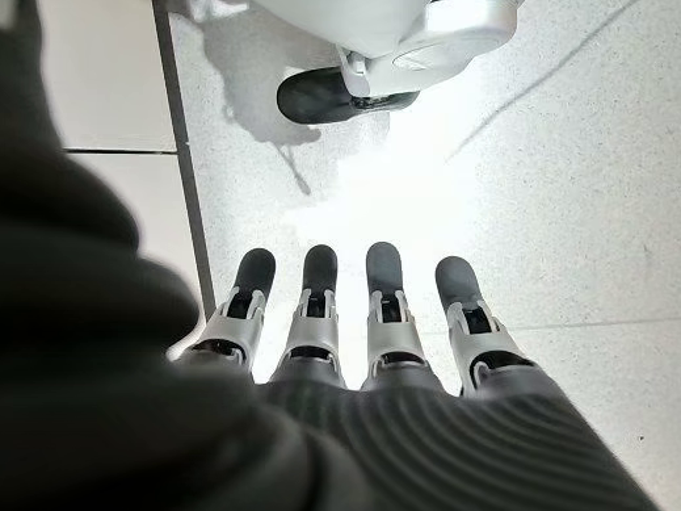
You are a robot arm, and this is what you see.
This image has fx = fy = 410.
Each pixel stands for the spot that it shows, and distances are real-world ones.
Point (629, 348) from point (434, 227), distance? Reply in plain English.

A straight line from point (629, 348) to point (434, 227) would be 33.3 centimeters long.

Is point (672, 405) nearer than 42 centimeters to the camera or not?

no

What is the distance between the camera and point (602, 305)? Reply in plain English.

In this image, the depth of point (602, 305) is roughly 63.2 centimeters.

